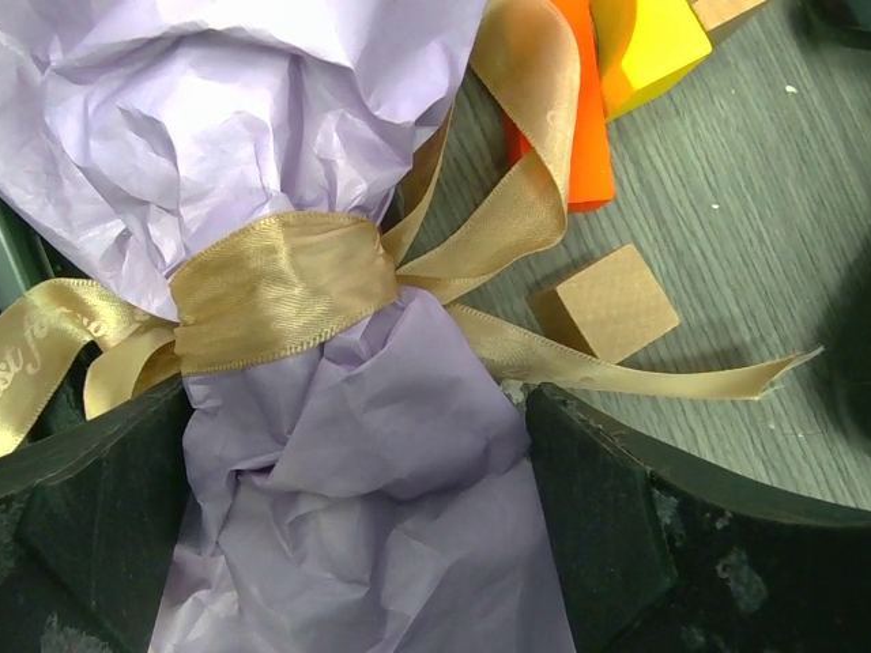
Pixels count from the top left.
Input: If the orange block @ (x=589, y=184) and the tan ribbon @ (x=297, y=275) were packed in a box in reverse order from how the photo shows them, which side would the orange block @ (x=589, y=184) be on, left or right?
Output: left
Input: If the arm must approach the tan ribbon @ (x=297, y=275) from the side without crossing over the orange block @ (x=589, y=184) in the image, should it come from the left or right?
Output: left
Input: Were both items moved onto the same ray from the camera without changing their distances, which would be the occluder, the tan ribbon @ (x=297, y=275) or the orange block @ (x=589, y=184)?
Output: the tan ribbon
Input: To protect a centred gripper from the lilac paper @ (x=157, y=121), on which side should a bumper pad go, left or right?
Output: left
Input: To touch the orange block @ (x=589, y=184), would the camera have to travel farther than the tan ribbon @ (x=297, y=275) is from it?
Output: yes
